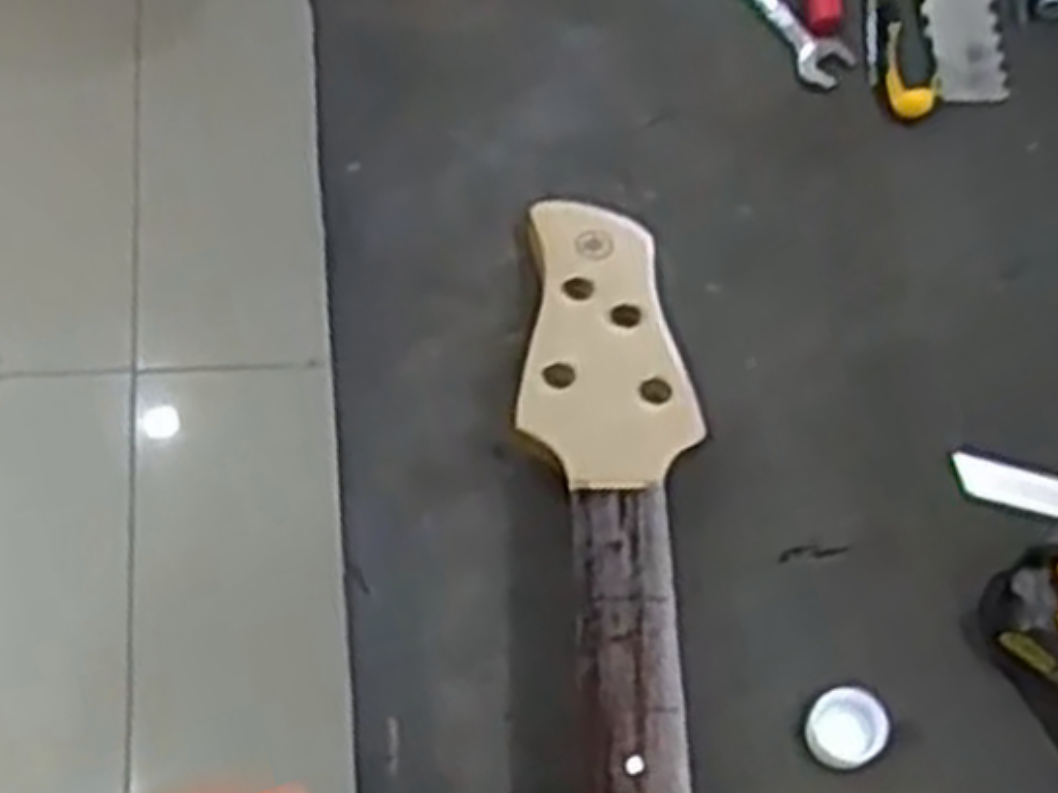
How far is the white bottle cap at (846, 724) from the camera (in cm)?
63.4
